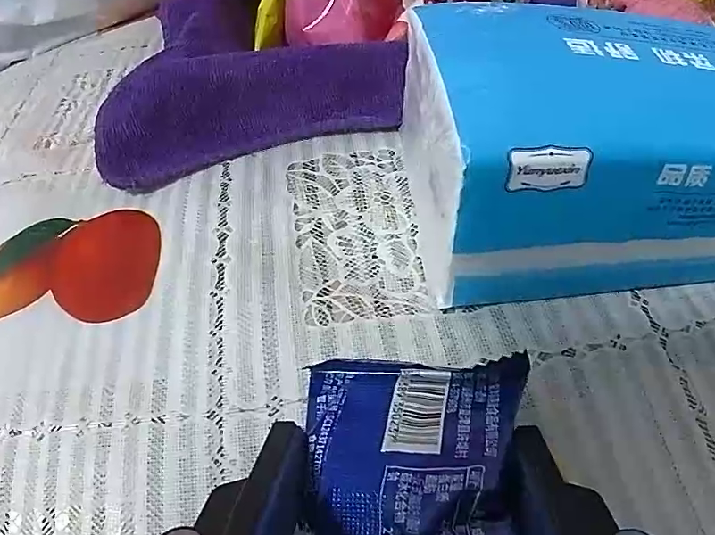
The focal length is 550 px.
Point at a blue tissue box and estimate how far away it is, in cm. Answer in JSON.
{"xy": [585, 150], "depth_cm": 11.1}
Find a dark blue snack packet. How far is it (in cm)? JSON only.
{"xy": [406, 513], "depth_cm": 9.4}
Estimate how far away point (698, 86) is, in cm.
12.8
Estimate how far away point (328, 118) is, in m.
0.196
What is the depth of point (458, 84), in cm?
12.3
